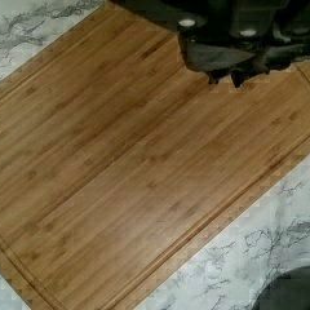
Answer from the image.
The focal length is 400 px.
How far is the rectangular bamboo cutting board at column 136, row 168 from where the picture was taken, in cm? About 45.0 centimetres from the camera.
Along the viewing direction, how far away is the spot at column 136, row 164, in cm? Around 45.0 centimetres.
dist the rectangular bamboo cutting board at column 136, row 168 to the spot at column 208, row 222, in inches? Straight line: 4.0 inches.
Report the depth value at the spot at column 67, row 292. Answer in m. Roughly 0.430 metres.
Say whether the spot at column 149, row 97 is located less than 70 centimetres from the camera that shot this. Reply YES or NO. YES
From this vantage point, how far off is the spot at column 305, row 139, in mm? 459 millimetres from the camera.
